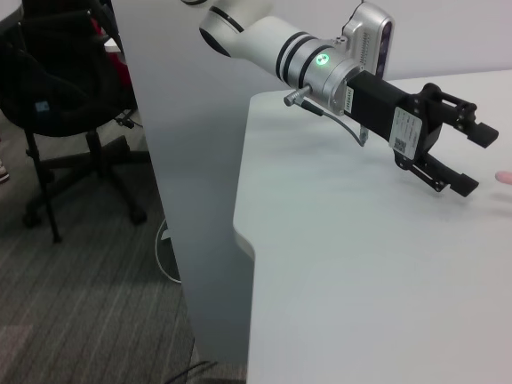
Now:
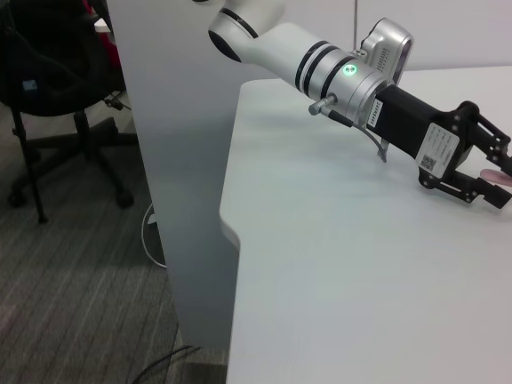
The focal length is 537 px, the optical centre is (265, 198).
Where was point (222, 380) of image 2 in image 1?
out of view
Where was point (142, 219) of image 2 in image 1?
[156, 235]
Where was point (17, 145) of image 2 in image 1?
[31, 166]
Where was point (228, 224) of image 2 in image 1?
[241, 234]
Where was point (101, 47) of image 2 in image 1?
[112, 67]
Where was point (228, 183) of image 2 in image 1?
[240, 193]
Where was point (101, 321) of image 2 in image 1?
[117, 338]
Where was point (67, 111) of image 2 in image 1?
[79, 131]
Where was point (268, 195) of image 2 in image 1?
[280, 203]
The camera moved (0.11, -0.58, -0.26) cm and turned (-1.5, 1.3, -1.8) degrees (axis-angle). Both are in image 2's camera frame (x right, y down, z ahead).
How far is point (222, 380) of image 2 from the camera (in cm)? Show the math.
In image 1: out of view, so can't triangulate
Depth by eye: about 127.3 cm
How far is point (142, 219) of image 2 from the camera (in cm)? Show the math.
In image 1: (156, 235)
Lens distortion: small
With the camera's turn undone = (156, 235) rotated by (1.5, -1.3, 1.8) degrees = (143, 217)
Parallax in y = 217 - 219 = -2 px, too small to triangulate
Depth by eye: about 187.1 cm
